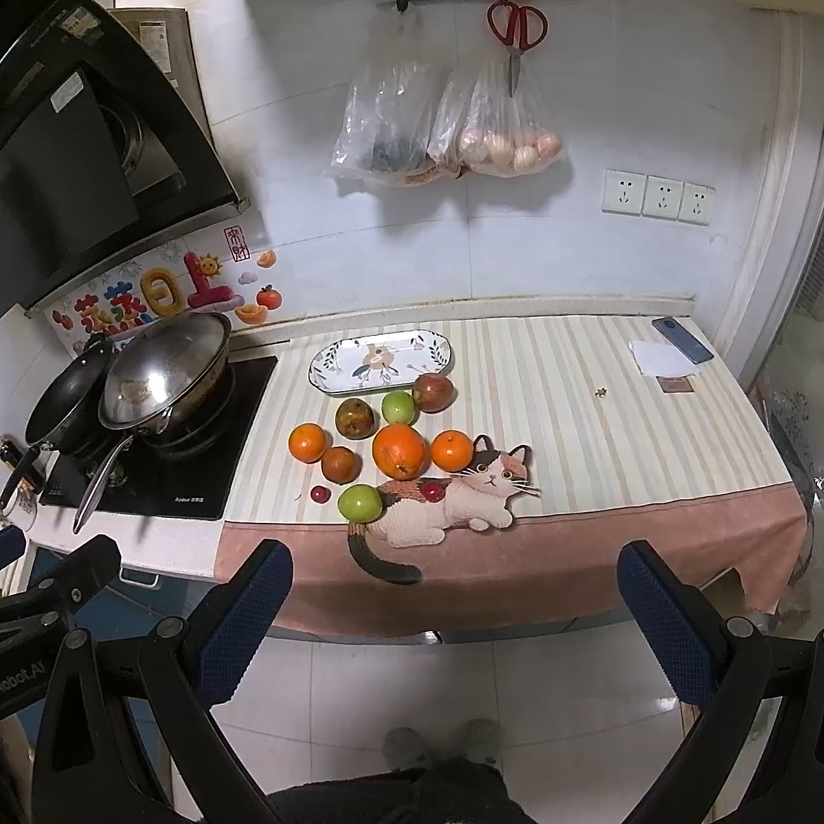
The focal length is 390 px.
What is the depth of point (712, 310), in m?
0.797
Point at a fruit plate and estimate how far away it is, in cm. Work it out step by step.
Location: (378, 362)
Edges: (309, 371), (451, 353)
Span in the image = √((451 - 309)² + (371 - 353)²) = 143 px
Real span ≈ 28.3 cm
Distance from the camera = focal length × real span / span in the image = 390 × 28.3 / 143 = 77.2 cm
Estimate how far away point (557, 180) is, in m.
0.608
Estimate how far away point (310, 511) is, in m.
0.560
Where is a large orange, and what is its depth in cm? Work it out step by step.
Location: (399, 447)
Edges: (399, 423), (399, 479)
Span in the image = 479 - 423 = 56 px
Real span ≈ 8.1 cm
Distance from the camera = focal length × real span / span in the image = 390 × 8.1 / 56 = 56.4 cm
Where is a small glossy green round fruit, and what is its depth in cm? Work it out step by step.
Location: (360, 502)
Edges: (360, 483), (360, 523)
Span in the image = 523 - 483 = 40 px
Real span ≈ 5.5 cm
Distance from the camera = focal length × real span / span in the image = 390 × 5.5 / 40 = 53.6 cm
